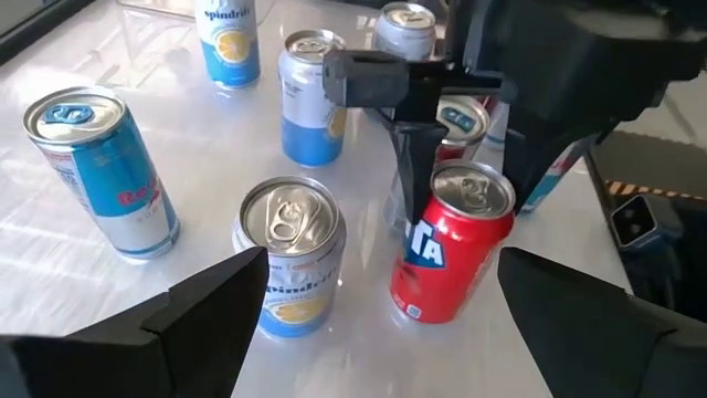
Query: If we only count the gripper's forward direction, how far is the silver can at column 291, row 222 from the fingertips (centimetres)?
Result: Still 8.7 centimetres.
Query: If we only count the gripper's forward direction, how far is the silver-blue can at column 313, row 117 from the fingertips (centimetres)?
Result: Still 23.9 centimetres.
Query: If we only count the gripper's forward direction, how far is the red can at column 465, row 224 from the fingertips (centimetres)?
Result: Still 9.5 centimetres.
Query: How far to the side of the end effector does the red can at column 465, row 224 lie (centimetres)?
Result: From here, 5.3 centimetres to the right.
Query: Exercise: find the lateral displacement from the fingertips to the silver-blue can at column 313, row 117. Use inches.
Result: It's 2.0 inches to the left.
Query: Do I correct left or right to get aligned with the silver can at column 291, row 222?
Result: Going by the photo, left.
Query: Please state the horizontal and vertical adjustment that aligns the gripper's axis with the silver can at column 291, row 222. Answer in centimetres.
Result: Go 4.7 centimetres to the left and 2.3 centimetres down.
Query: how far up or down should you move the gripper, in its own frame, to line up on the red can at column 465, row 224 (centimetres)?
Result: The gripper's vertical error to the red can at column 465, row 224, expressed in its own frame, is 2.8 centimetres down.
